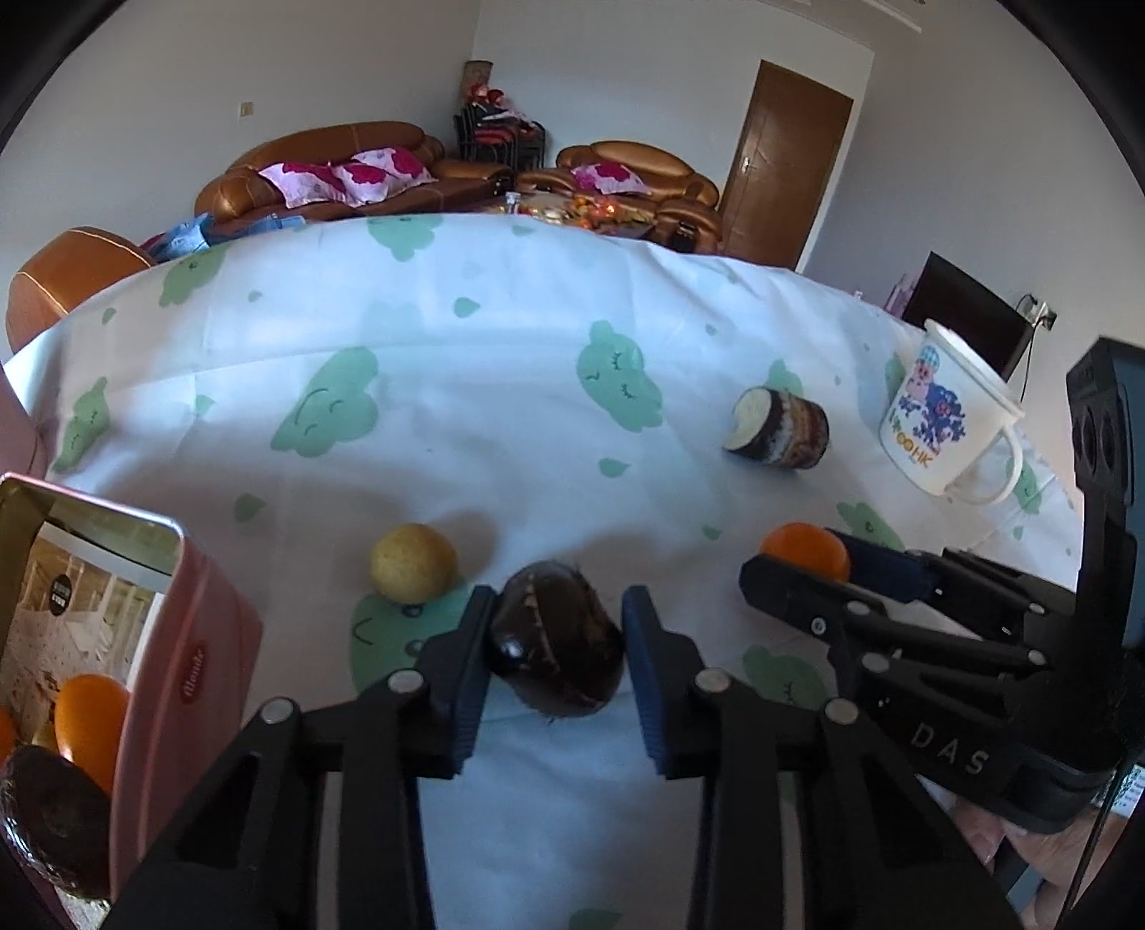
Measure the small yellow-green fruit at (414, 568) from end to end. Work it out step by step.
Physical size: about 2.4 cm
Endpoints: (414, 523), (414, 604)
Size in pixels = 604 - 523 = 81 px
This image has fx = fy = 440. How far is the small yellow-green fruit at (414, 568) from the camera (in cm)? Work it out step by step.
Depth = focal length * physical size / size in pixels = 440 * 2.4 / 81 = 13.0 cm
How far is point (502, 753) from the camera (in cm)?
10.3
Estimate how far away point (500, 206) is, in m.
1.553
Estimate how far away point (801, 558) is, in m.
0.133
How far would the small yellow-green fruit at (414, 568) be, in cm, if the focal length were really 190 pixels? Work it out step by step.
Depth = focal length * physical size / size in pixels = 190 * 2.4 / 81 = 5.6 cm
